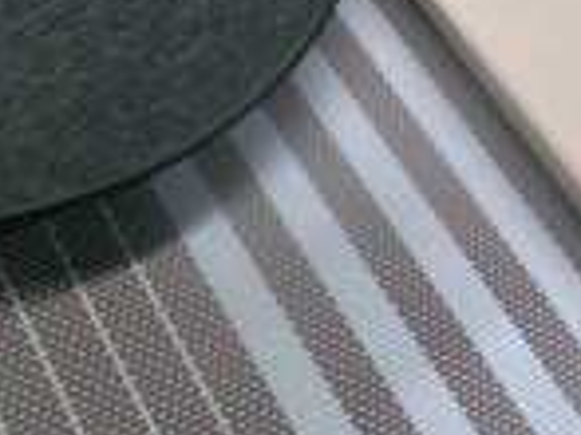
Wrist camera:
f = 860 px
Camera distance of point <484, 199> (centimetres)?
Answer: 20.7 cm
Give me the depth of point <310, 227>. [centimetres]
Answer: 19.9 cm
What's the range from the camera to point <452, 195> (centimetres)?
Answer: 20.7 cm
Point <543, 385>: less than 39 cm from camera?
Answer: Yep
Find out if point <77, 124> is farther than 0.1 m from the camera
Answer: Yep
